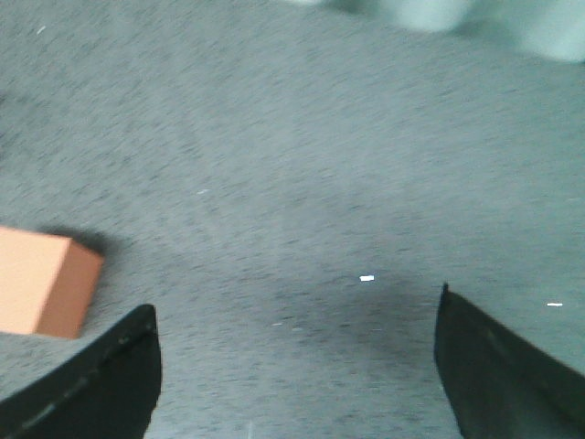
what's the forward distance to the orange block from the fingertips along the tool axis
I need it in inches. 5.9 inches
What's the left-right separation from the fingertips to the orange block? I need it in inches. 6.0 inches to the left
